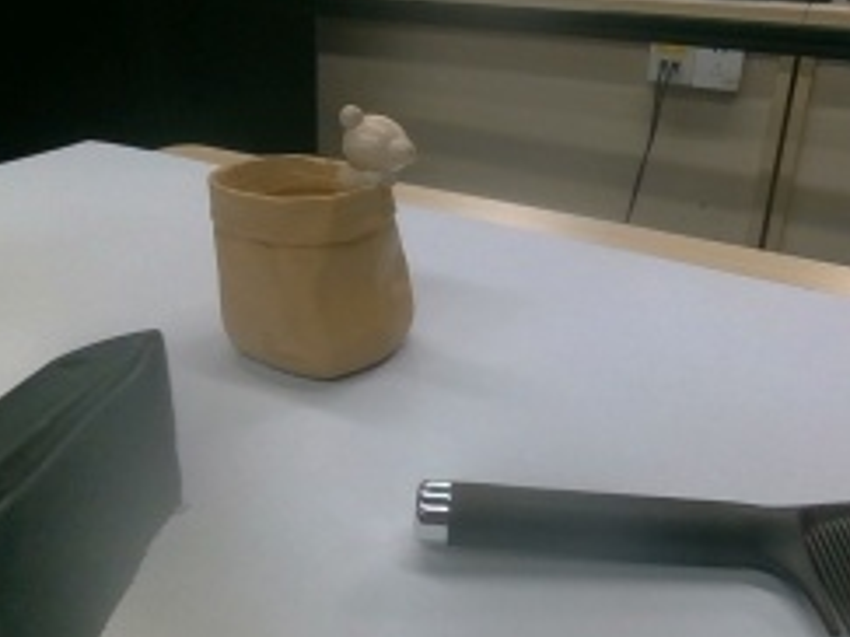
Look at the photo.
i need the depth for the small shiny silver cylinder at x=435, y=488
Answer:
About 0.228 meters
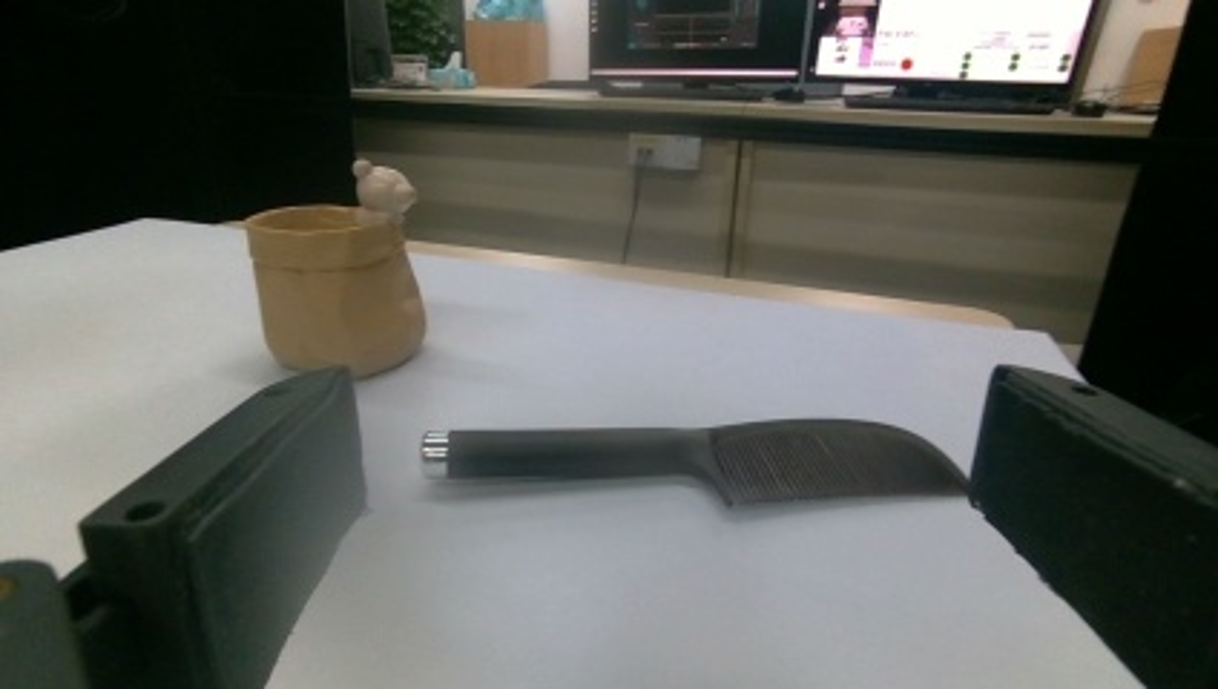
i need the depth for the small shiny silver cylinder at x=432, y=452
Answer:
About 0.240 meters
